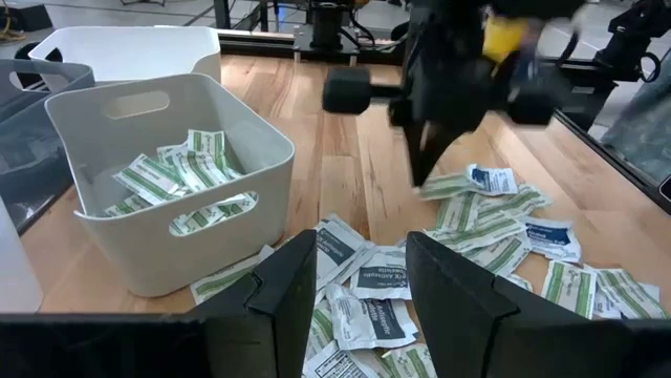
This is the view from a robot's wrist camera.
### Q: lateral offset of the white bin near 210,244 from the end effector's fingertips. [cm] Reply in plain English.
For the fingers to line up with the white bin near 210,244, the hand should shift 9.7 cm left.

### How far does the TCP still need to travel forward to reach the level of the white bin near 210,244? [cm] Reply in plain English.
The approach-axis offset between the TCP and the white bin near 210,244 is 10.6 cm.

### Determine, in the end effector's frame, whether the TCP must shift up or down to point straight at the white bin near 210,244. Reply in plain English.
For pointing at the white bin near 210,244, the required vertical shift in the end effector's frame is down.

